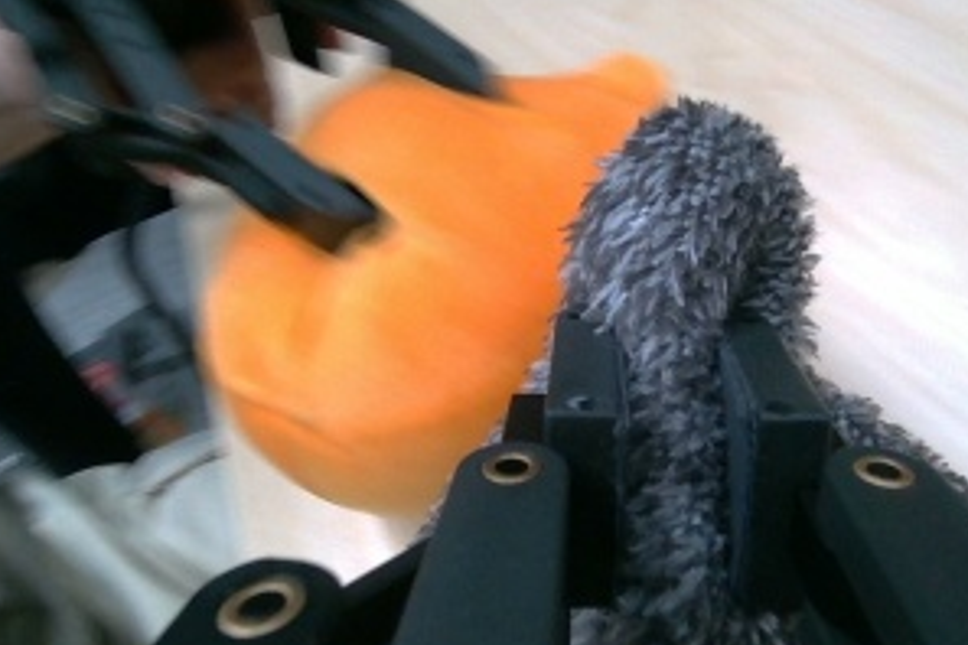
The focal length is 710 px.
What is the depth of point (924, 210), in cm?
22.9
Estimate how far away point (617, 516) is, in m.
0.073
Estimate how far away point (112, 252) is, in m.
1.636
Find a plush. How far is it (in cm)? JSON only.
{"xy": [373, 343], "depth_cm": 14.8}
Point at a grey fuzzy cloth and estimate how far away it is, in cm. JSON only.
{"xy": [695, 229], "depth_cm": 9.1}
